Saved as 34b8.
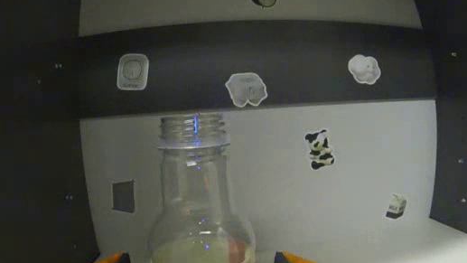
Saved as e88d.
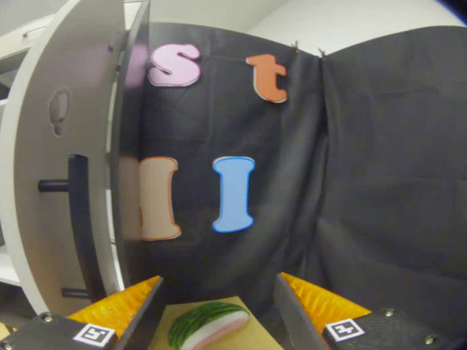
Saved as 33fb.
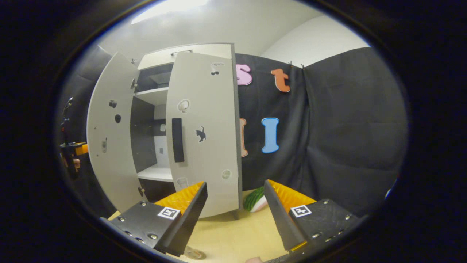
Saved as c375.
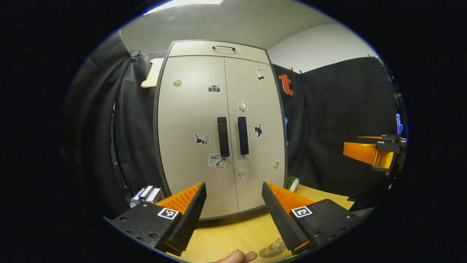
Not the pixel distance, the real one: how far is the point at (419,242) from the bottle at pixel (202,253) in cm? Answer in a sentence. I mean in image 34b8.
Measured in 3D, the distance from the point at (419,242) to the bottle at pixel (202,253) is 32.4 centimetres.
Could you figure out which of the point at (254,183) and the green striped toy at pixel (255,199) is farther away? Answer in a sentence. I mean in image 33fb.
Given the point at (254,183) and the green striped toy at pixel (255,199), the farther one from the lens is the point at (254,183).
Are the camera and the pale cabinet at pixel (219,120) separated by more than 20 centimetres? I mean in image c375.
Yes
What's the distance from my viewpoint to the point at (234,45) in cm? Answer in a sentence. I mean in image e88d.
From the lens, the point at (234,45) is about 79.9 centimetres away.
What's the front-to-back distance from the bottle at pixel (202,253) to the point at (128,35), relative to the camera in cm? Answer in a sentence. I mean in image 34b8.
With the bottle at pixel (202,253) set to zero depth, the point at (128,35) sits at 18.1 centimetres.
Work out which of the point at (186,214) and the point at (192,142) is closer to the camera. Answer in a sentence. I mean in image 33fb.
Between the point at (186,214) and the point at (192,142), the lens is nearest to the point at (186,214).
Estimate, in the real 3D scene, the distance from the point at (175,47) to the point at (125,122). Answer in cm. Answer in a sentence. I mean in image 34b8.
Taking depth into account, the point at (175,47) and the point at (125,122) are 11.7 centimetres apart.
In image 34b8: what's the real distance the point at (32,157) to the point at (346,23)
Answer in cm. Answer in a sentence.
Measured point to point, the point at (32,157) and the point at (346,23) are 39.3 centimetres apart.
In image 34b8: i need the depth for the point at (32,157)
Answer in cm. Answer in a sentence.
Relative to the camera, the point at (32,157) sits at a depth of 20.7 centimetres.
